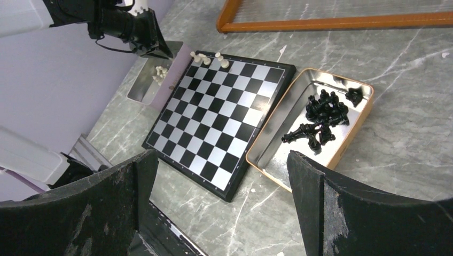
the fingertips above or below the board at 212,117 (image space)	below
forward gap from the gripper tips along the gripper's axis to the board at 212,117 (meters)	0.249
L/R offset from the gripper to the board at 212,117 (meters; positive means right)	-0.033
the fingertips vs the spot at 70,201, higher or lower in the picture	higher
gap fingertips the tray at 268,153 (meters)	0.276
